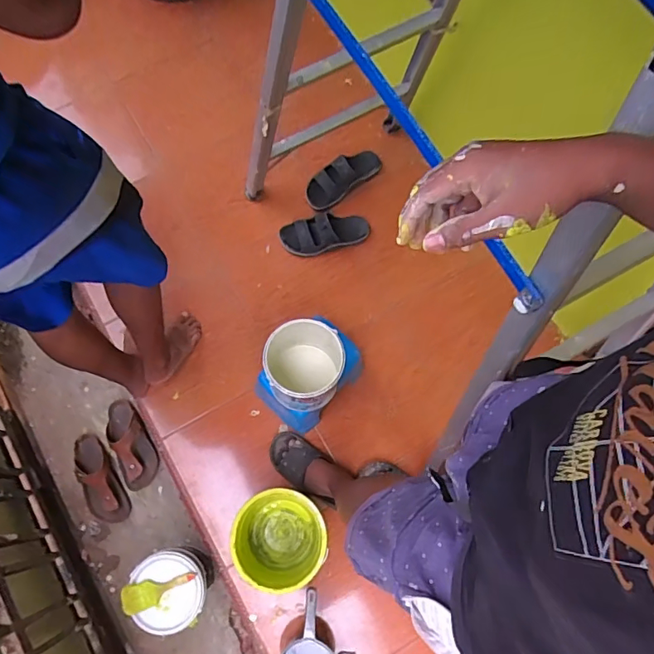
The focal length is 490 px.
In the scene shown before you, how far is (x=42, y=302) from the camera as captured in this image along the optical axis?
91.8 cm

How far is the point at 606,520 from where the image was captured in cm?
25.6

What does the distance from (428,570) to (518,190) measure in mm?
396

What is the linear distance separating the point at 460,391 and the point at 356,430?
0.374m

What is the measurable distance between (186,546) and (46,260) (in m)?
0.998

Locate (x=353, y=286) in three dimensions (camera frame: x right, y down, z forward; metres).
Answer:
(0.085, -0.130, 1.635)

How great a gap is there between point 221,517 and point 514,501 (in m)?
1.152

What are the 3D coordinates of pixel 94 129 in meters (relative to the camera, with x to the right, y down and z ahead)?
(-0.986, -0.831, 2.102)

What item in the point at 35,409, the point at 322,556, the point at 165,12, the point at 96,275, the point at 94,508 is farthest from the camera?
the point at 165,12

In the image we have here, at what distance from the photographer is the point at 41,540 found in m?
1.223

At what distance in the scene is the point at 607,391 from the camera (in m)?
0.324

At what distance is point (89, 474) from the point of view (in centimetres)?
136.9

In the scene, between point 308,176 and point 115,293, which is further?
point 308,176

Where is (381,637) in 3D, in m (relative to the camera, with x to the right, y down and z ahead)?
(0.148, 0.843, 1.280)

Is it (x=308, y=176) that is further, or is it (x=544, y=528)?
(x=308, y=176)

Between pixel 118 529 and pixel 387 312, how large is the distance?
3.487 feet

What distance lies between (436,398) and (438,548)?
3.495 feet

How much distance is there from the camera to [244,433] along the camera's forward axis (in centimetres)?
143.3

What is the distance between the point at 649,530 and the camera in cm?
22.9

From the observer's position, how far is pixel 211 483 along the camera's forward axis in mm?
1365

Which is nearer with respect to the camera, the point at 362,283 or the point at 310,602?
the point at 310,602

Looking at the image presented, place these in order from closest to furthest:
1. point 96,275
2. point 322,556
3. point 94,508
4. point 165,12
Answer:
point 96,275, point 322,556, point 94,508, point 165,12

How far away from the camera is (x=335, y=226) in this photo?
5.342 feet
